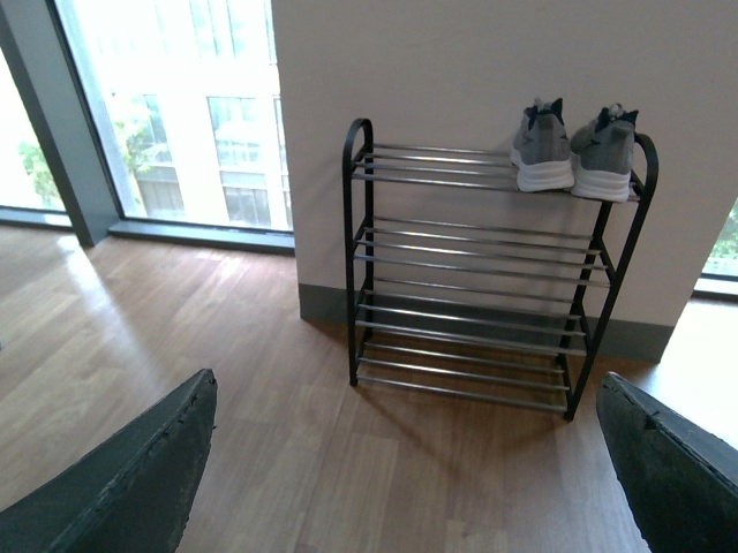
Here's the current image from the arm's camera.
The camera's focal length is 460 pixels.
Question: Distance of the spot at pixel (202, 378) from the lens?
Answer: approximately 9.4 centimetres

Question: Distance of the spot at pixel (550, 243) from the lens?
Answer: approximately 101.5 centimetres

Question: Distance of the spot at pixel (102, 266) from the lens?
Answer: approximately 143.0 centimetres

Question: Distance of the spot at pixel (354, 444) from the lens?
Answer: approximately 87.2 centimetres

